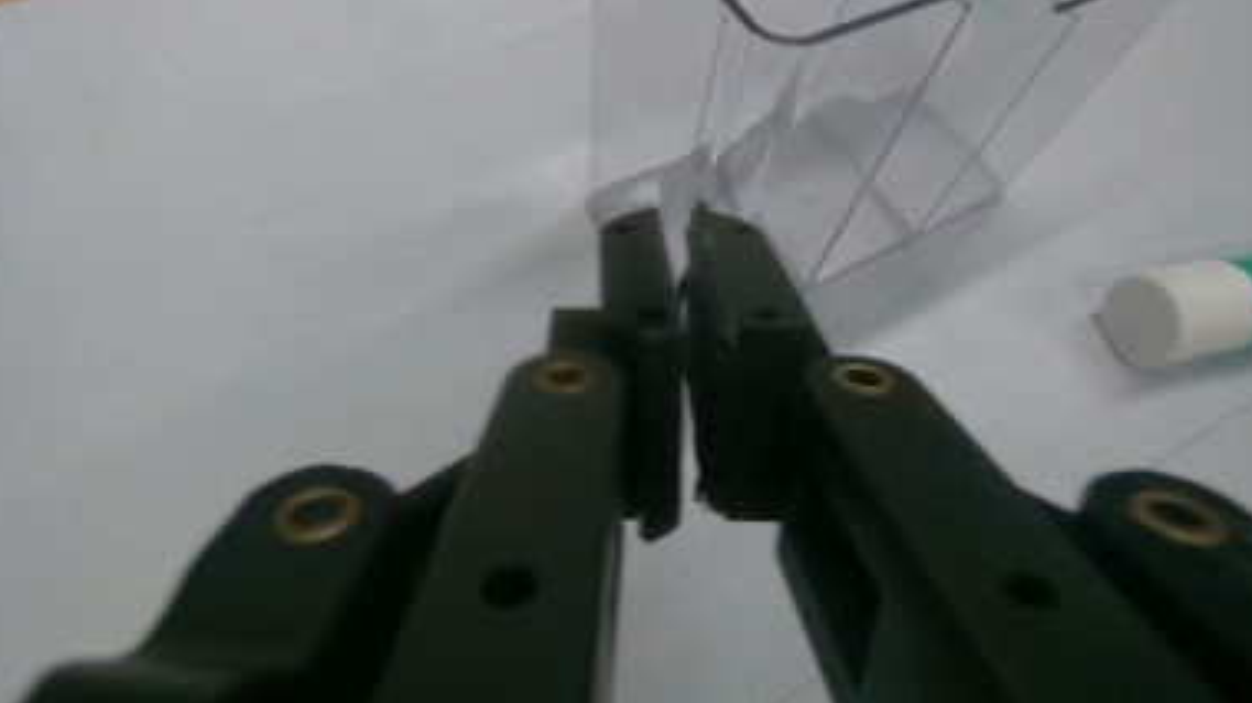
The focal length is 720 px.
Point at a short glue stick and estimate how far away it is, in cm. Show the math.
Pixel: (1190, 311)
Edges: (1207, 260), (1224, 351)
Apparent span = sqrt((1224 - 1207)**2 + (351 - 260)**2) = 93 px
True span ~ 2.5 cm
Depth = focal length * true span / apparent span = 720 * 2.5 / 93 = 19.4 cm
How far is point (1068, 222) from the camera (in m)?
0.23
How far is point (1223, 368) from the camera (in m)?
0.20
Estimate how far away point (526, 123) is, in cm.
23.0
